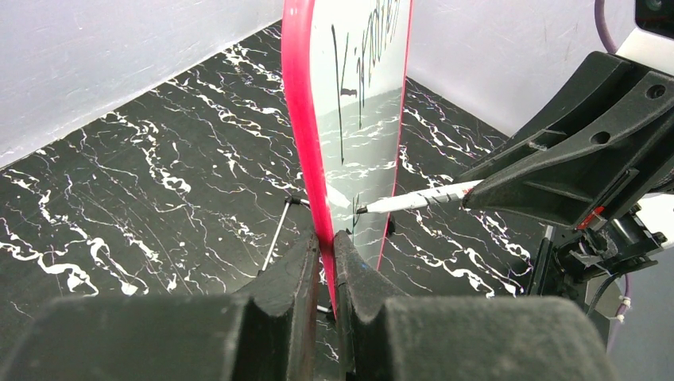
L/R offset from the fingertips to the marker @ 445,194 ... 7.2 centimetres to the right.
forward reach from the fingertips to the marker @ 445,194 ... 5.1 centimetres.
